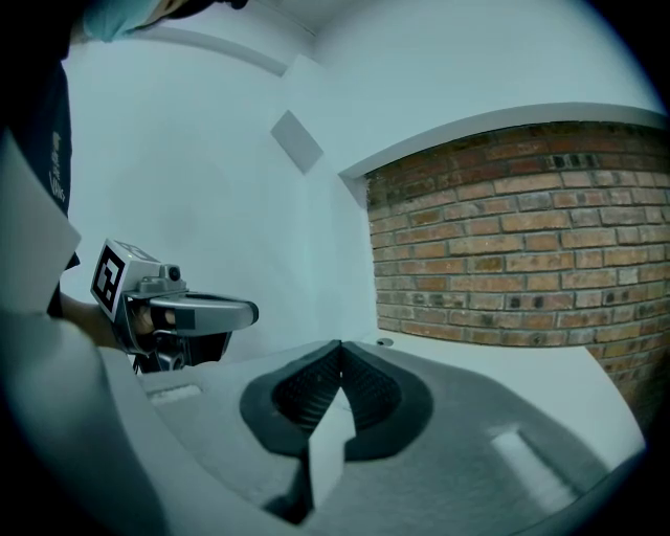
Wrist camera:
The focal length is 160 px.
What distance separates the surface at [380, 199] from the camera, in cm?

The camera is separated from the surface at [380, 199] by 63.8 cm.

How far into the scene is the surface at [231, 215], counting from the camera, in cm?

From where the picture was taken, the surface at [231, 215] is about 44.3 cm away.

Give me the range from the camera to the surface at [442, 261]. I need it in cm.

The distance from the camera to the surface at [442, 261] is 49.4 cm.

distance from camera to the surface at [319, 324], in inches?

The range from the camera to the surface at [319, 324] is 25.0 in.

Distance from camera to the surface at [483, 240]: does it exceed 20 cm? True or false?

True

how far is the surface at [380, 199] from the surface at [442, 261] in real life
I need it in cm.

The distance from the surface at [442, 261] to the surface at [380, 199] is 35.4 cm.

